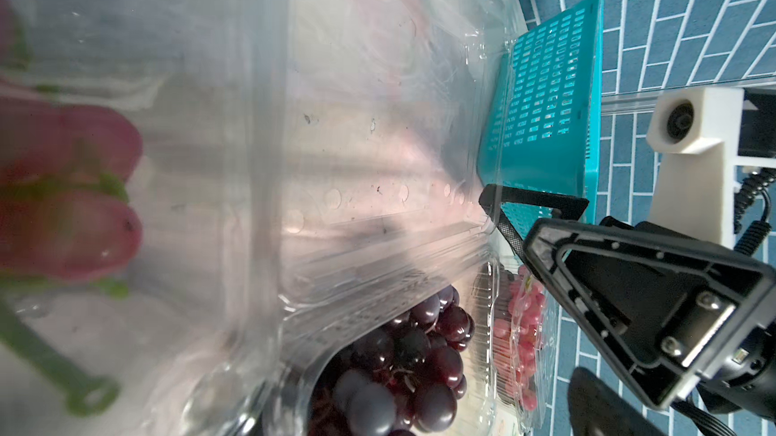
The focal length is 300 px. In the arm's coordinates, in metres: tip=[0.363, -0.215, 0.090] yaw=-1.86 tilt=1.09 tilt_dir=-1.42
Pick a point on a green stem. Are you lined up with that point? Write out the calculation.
Green stem: pixel (91, 393)
Going straight down, the gripper lands at: (272, 316)
Error right in the picture ≈ -0.056 m
Error up in the picture ≈ 0.000 m
Picture right, in the arm's axes = (cos(yaw), sin(yaw)) = (cos(-1.86), sin(-1.86)) = (-0.285, -0.958)
Picture up, in the arm's axes = (-sin(yaw), cos(yaw)) = (0.958, -0.285)
Move = error right × picture right + error up × picture up = -0.056 × (-0.285, -0.958) + 0.000 × (0.958, -0.285) = (0.016, 0.054) m
Target = tip + move = (0.363, -0.215) + (0.016, 0.054) = (0.379, -0.161) m
Distance to move = √(0.016² + 0.054²) = 0.056 m
Lined up (within 0.02 m)? 0.056 ≥ 0.02, so no
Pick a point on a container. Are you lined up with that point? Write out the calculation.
Container: pixel (144, 7)
Going straight down, the gripper lands at: (272, 316)
Error right in the picture ≈ -0.038 m
Error up in the picture ≈ 0.108 m
Picture right, in the arm's axes = (cos(yaw), sin(yaw)) = (cos(-1.86), sin(-1.86)) = (-0.285, -0.958)
Picture up, in the arm's axes = (-sin(yaw), cos(yaw)) = (0.958, -0.285)
Move = error right × picture right + error up × picture up = -0.038 × (-0.285, -0.958) + 0.108 × (0.958, -0.285) = (0.114, 0.006) m
Target = tip + move = (0.363, -0.215) + (0.114, 0.006) = (0.477, -0.209) m
Distance to move = √(0.114² + 0.006²) = 0.114 m
Lined up (within 0.02 m)? 0.114 ≥ 0.02, so no
